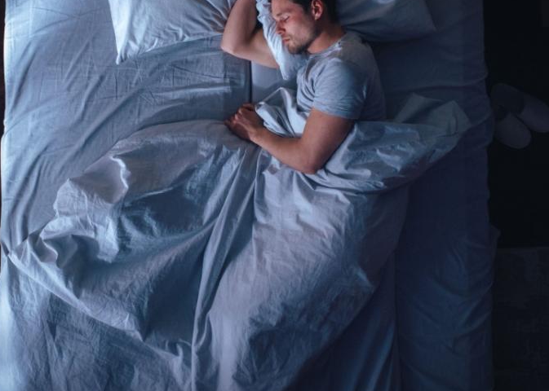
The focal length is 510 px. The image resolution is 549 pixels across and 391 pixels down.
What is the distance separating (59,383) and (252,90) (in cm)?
104

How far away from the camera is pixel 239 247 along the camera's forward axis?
57.2 inches

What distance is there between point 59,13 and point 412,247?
137cm

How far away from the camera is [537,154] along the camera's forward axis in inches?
86.5

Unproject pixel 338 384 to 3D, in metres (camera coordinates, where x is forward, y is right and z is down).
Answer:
(1.46, 0.18, 0.52)

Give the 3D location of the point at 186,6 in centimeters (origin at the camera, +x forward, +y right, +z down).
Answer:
(159, -28, -60)

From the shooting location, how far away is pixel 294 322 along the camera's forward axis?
1349mm

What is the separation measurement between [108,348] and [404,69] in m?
1.25

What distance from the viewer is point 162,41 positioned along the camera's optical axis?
1.61 metres

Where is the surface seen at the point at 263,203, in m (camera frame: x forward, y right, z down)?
(1.48, -0.03, 0.02)

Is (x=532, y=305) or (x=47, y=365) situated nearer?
(x=47, y=365)

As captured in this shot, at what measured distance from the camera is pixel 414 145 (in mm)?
1442

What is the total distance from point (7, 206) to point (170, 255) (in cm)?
60

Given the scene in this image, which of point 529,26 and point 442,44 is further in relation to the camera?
point 529,26

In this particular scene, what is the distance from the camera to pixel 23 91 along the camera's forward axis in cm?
163

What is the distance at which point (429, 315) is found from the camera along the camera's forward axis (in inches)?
63.1

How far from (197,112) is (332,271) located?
2.27ft

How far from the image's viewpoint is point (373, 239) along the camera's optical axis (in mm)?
1414

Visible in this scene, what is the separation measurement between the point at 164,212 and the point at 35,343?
48cm

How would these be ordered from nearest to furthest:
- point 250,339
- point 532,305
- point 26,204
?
point 250,339, point 26,204, point 532,305

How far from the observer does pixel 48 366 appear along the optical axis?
134cm

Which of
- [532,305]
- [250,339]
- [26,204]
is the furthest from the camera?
[532,305]

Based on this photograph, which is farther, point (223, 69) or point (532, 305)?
point (532, 305)
